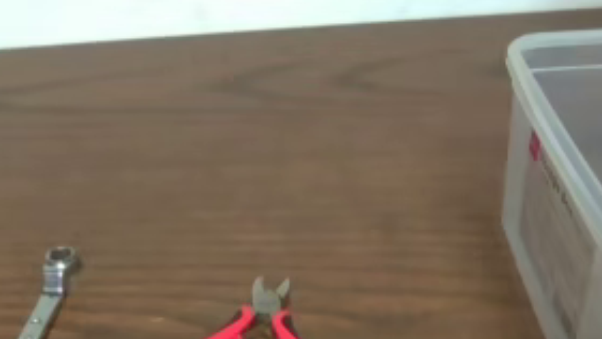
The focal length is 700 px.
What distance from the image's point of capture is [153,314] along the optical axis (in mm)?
333

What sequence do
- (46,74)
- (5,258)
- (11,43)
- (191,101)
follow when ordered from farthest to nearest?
1. (11,43)
2. (46,74)
3. (191,101)
4. (5,258)

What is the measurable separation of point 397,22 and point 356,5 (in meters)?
0.038

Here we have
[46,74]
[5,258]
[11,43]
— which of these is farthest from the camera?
[11,43]

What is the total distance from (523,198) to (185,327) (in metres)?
0.168

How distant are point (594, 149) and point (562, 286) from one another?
0.351 ft

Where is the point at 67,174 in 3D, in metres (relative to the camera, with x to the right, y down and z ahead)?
(-0.151, 0.003, 0.438)

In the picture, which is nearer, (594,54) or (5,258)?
(594,54)

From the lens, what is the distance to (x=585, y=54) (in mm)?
336

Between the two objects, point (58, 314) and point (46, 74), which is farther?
point (46, 74)

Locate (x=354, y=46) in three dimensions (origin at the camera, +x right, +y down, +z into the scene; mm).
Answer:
(42, -99, 584)

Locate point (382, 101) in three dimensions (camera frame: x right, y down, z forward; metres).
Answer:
(0.056, -0.046, 0.504)

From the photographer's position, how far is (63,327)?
0.327 m

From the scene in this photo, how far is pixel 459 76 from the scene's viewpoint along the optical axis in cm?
53.4

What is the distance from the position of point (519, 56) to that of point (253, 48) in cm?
30.2

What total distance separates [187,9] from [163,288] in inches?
12.66

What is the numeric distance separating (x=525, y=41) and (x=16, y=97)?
14.87 inches

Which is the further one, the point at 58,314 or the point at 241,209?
the point at 241,209

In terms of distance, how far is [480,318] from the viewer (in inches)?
12.96

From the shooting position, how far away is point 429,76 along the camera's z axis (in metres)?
0.536

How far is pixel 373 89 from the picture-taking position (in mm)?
520

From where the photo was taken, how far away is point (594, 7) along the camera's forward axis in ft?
2.086

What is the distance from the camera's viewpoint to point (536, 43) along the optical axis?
0.332 metres
